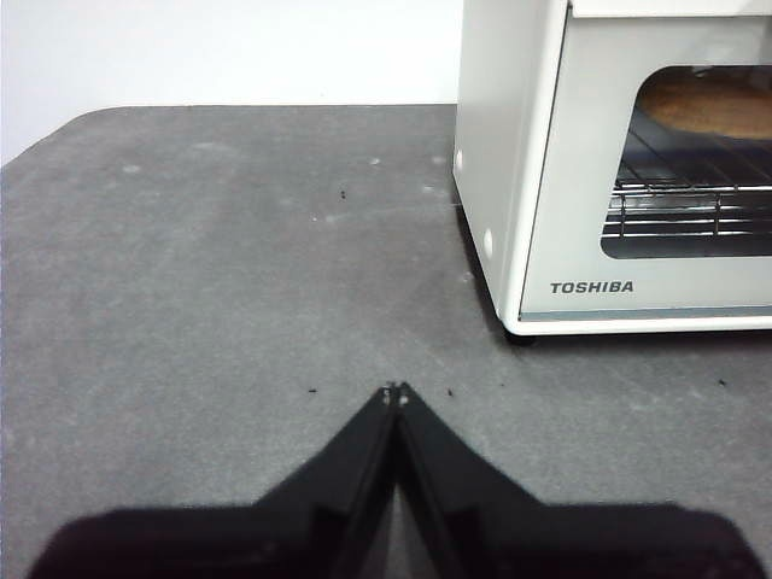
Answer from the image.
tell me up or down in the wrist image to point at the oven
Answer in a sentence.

The answer is up.

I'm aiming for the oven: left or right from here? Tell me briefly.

Right.

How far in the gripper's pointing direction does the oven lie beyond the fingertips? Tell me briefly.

0.130 m from the fingertips.

